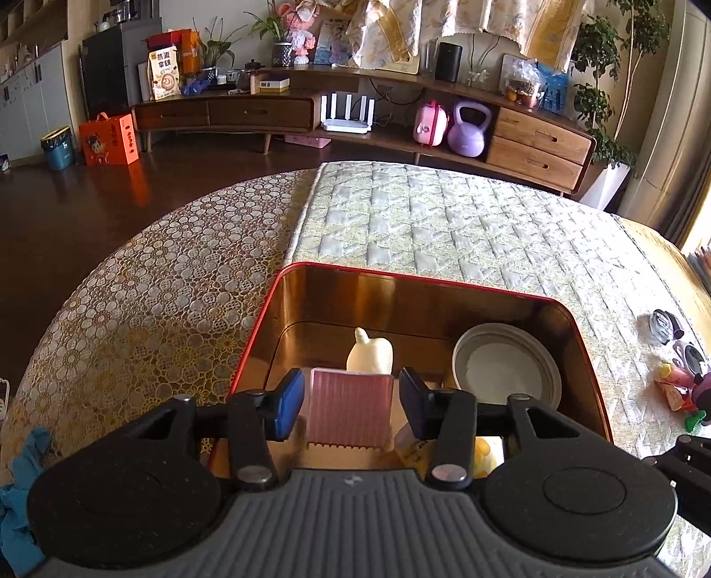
- The wooden TV cabinet at <356, 115> vs the spot at <97, 360>, which is nearer the lens? Answer in a sentence.
- The spot at <97, 360> is closest.
- Give the range difference of the spot at <254, 242> relative to the round lidded tin at <507, 367>. Tell me briefly.
- Something like 12.1 centimetres.
- Estimate the real-world distance between the red-rimmed tin box at <399, 278> and the round lidded tin at <507, 367>. Tell me briefly.
- Roughly 8.7 centimetres.
- Who's closer to the camera, the spot at <454, 437> or the spot at <321, 194>? Answer in a sentence.
- The spot at <454, 437> is closest.
